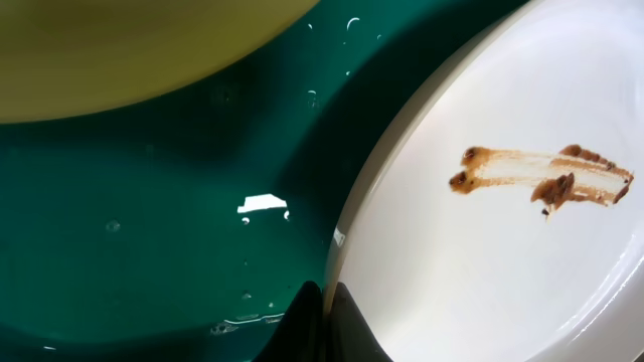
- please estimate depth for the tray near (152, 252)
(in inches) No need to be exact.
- 5 in.
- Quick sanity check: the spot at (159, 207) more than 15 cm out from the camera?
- No
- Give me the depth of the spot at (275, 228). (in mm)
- About 122 mm from the camera.
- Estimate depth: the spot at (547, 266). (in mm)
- It's 144 mm away.
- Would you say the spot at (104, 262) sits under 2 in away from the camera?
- No
